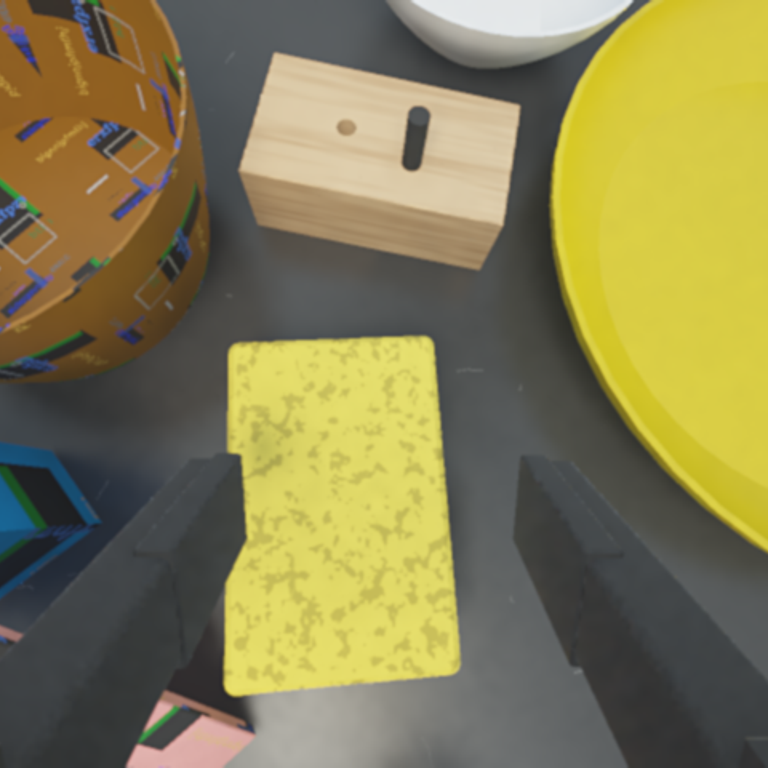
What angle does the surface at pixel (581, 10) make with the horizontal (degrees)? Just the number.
50
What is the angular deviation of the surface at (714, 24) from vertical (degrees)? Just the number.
45
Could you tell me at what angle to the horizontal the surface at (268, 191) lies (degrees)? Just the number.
90
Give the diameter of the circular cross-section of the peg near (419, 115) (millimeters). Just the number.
8
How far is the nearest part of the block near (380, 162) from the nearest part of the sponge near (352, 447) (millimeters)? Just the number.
47
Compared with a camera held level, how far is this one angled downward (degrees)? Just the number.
76
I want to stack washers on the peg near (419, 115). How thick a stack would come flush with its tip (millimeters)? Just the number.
23
